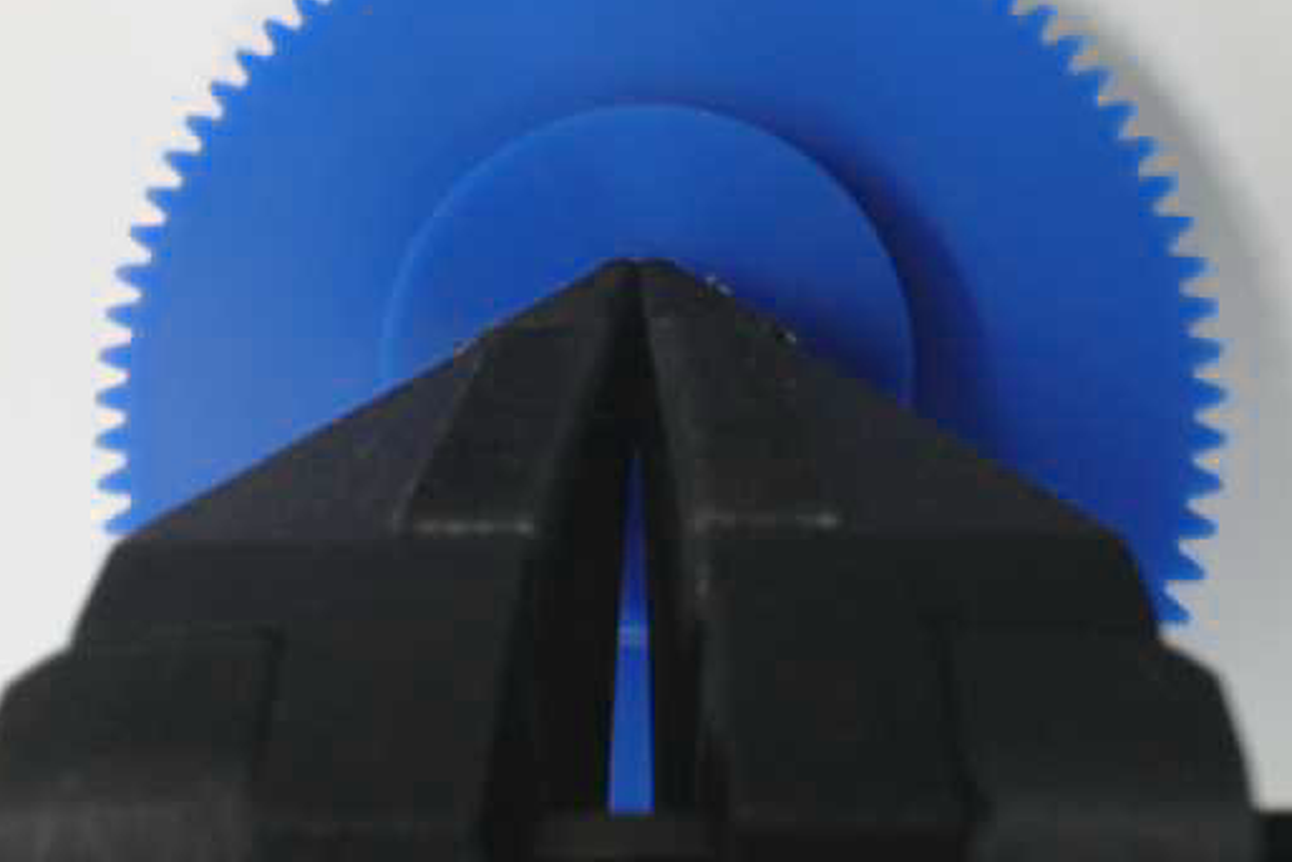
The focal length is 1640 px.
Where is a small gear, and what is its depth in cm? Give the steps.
Pixel: (351, 311)
Opposite edges: (177, 174), (1200, 265)
Size in the image = sqrt((1200 - 177)^2 + (265 - 174)^2) = 1027 px
True size ≈ 10.8 cm
Depth = focal length * true size / size in the image = 1640 * 10.8 / 1027 = 17.2 cm
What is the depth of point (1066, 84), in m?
0.172
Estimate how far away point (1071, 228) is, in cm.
17.1
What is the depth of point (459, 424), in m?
0.102
